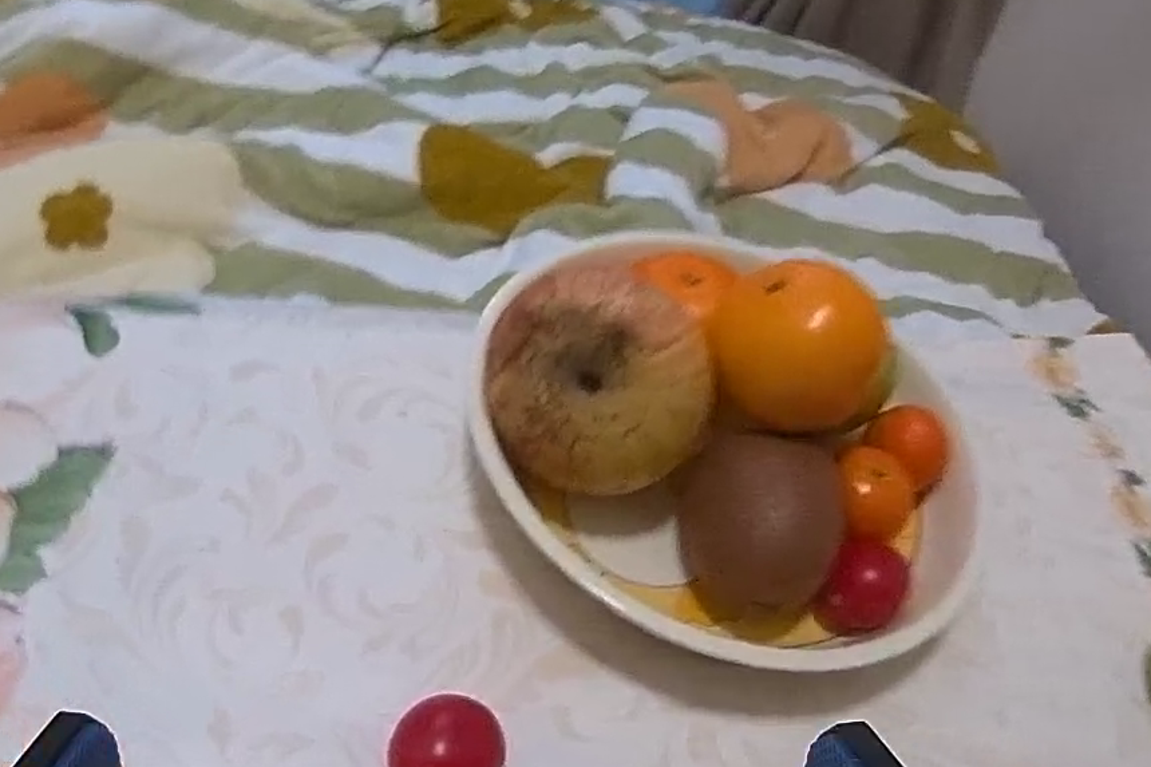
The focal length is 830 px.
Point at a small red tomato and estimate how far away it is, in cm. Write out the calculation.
Location: (445, 747)
Opposite edges: (389, 749), (503, 766)
Size in pixels = √((503 - 389)² + (766 - 749)²) = 115 px
Real size ≈ 3.0 cm
Distance from the camera = focal length · real size / size in pixels = 830 · 3.0 / 115 = 21.7 cm
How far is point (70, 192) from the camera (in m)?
0.609
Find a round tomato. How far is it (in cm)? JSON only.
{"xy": [913, 434], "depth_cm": 27.1}
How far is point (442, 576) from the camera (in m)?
0.261
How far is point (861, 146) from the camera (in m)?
0.843
